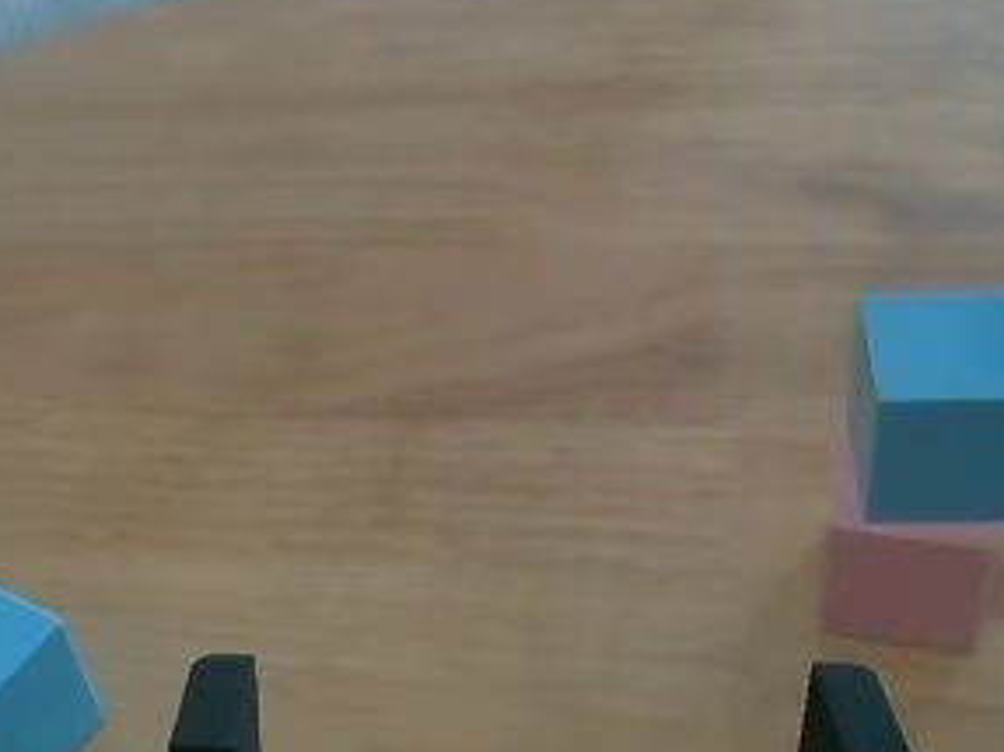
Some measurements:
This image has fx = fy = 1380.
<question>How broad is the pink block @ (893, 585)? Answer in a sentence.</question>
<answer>Side to side, the width of the pink block @ (893, 585) is about 3.0 centimeters.</answer>
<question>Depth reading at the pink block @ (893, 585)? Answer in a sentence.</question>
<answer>The pink block @ (893, 585) has a depth from the camera of 25.5 centimeters.</answer>
